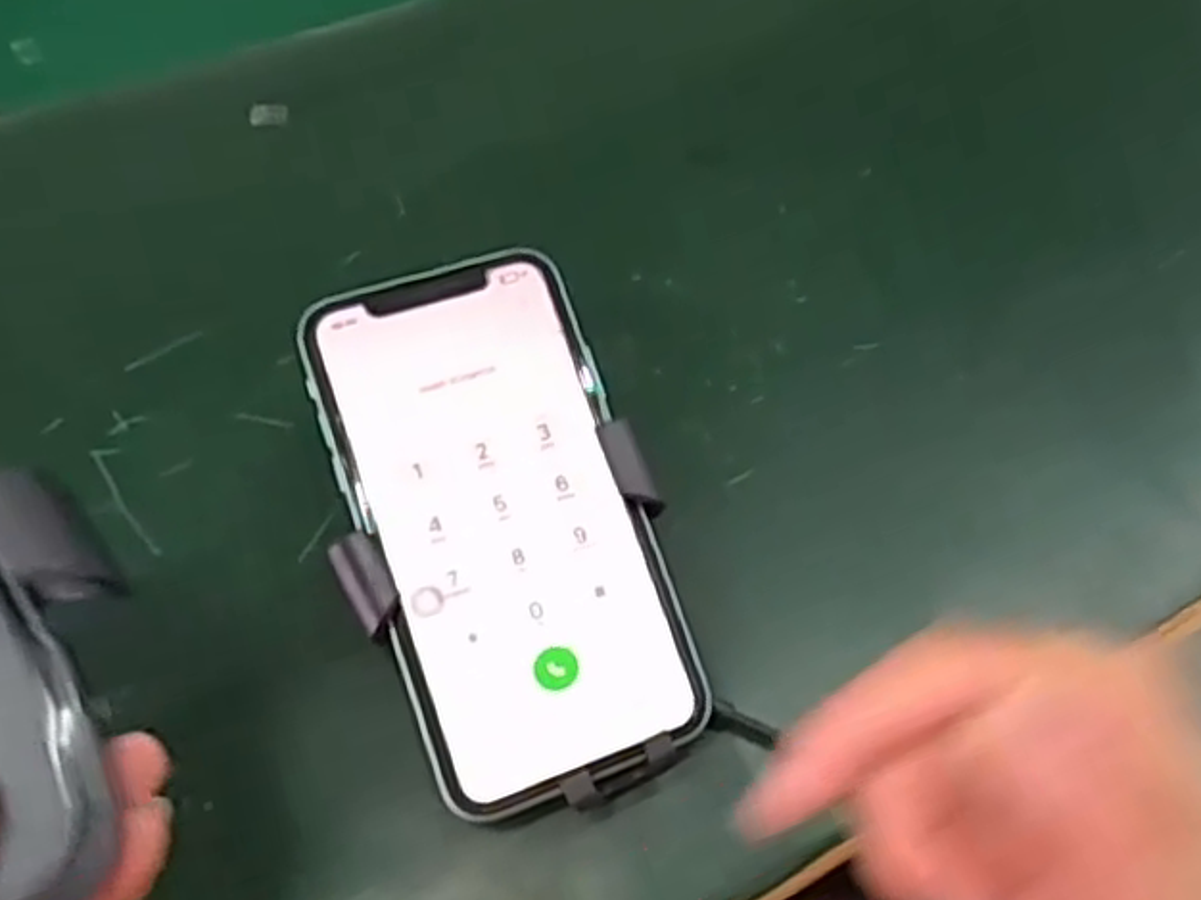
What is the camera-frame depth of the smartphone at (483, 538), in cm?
30.7
